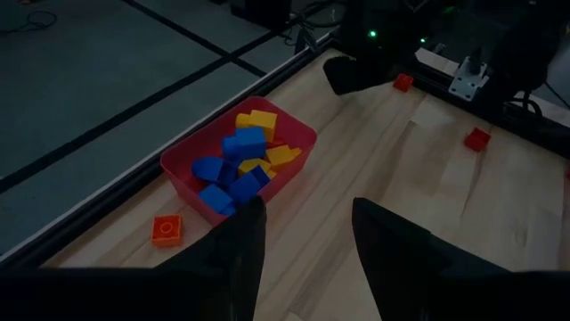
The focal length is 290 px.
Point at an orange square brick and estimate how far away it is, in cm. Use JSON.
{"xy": [166, 229], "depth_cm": 34.9}
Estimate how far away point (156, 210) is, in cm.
37.8
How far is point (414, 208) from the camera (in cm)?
43.4
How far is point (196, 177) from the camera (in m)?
0.395
